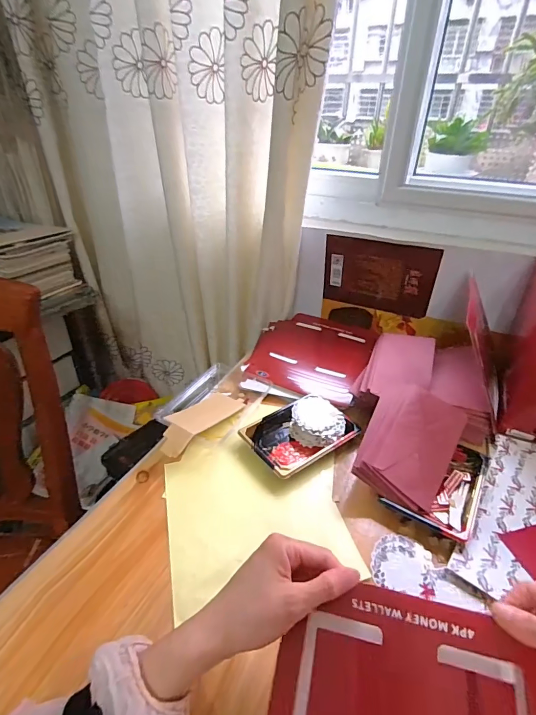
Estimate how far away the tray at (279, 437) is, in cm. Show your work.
Edges: (266, 465), (346, 417)
Real span ≈ 14.6 cm
Span in pixels = √((346 - 266)² + (465 - 417)²) = 93 px
Focal length ≈ 380 px
Depth = focal length · real span / span in pixels = 380 · 14.6 / 93 = 59.7 cm
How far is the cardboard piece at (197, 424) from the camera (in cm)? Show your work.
Edges: (164, 455), (239, 398)
Real span ≈ 15.2 cm
Span in pixels = √((239 - 164)² + (455 - 398)²) = 94 px
Depth = focal length · real span / span in pixels = 380 · 15.2 / 94 = 61.4 cm
